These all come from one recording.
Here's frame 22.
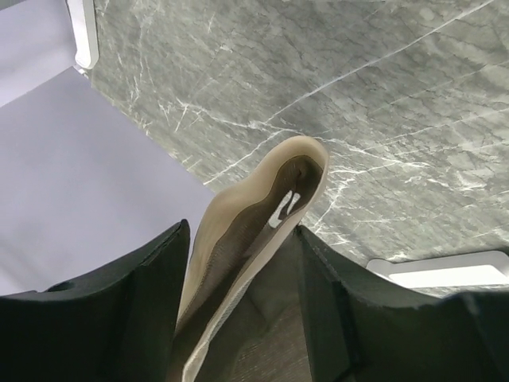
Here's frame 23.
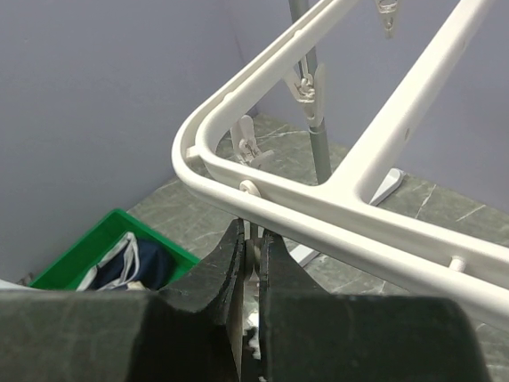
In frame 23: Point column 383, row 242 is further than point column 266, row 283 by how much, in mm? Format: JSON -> {"estimate_mm": 27}
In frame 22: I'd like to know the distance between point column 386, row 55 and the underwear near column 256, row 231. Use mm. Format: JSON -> {"estimate_mm": 185}
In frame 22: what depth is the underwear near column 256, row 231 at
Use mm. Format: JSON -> {"estimate_mm": 174}
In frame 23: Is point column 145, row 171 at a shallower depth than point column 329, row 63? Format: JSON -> {"estimate": false}
